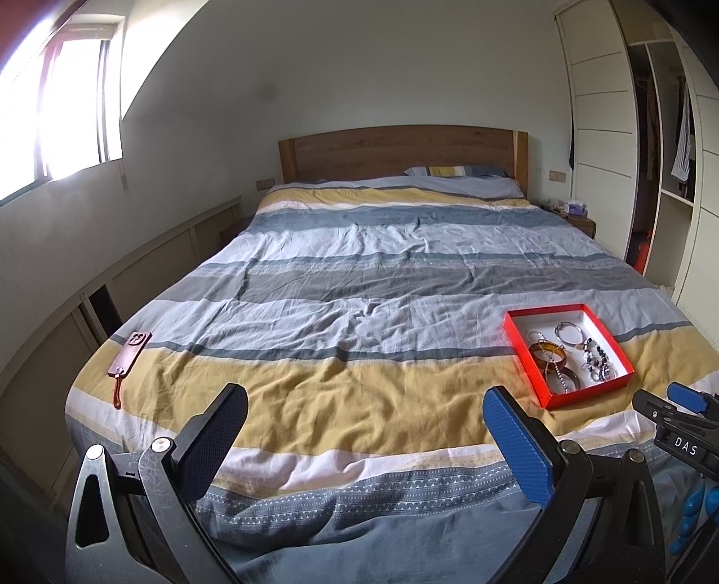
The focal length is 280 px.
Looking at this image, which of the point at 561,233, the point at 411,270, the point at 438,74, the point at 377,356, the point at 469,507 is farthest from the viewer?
the point at 438,74

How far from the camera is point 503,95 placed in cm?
143.0

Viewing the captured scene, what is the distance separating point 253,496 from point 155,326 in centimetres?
56.2

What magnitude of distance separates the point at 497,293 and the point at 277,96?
2.117 meters

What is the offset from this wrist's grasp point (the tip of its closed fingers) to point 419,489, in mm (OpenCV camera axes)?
(55, 155, 106)

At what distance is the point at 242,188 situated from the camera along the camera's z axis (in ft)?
6.670

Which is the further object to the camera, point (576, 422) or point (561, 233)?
point (561, 233)

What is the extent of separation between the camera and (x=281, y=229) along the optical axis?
1.220 meters

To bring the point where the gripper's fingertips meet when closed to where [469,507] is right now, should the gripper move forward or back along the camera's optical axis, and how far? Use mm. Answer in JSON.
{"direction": "forward", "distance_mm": 77}

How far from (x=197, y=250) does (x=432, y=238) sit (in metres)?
1.544

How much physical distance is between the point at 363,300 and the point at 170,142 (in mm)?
1668

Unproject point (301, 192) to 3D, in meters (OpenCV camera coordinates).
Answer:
(-0.395, -0.704, 1.575)

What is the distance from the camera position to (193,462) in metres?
0.062

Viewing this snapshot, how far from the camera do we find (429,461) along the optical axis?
0.855 feet

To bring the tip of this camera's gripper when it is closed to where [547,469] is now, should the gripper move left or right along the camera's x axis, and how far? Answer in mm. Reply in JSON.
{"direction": "right", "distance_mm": 51}

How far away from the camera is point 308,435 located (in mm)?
338

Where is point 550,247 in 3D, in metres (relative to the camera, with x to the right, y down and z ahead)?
(0.681, -0.217, 0.840)

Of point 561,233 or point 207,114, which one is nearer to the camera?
point 561,233

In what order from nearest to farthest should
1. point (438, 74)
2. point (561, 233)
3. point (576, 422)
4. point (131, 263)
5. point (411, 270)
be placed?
point (576, 422), point (411, 270), point (561, 233), point (131, 263), point (438, 74)

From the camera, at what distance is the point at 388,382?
1.339 feet

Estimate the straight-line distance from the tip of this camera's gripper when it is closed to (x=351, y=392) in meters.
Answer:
0.273

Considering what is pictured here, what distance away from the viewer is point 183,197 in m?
1.407

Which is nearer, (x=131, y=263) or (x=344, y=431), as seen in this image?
(x=344, y=431)

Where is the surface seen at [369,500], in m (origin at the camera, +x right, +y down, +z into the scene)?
(0.004, 0.198, 0.232)

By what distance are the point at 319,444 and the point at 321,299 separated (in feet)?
1.193

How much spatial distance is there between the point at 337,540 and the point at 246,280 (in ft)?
2.329

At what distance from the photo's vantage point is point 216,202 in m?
1.784
